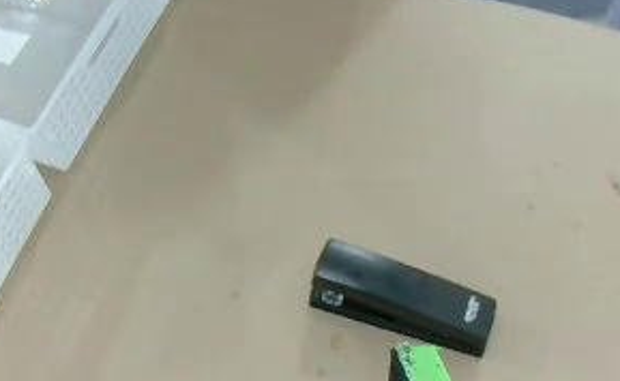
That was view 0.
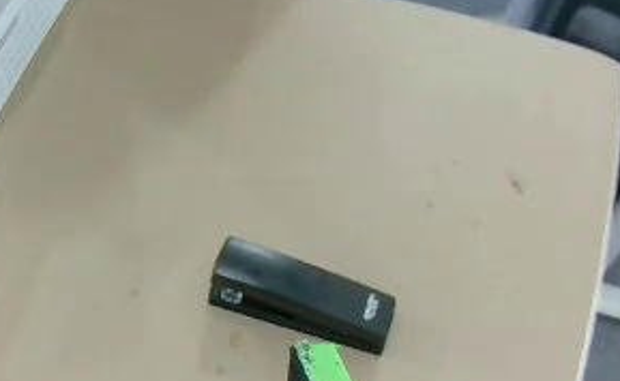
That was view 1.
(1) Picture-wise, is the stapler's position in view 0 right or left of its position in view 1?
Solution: Right.
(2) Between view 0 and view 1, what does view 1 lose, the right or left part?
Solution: Left.
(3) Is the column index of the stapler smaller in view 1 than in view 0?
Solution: Yes.
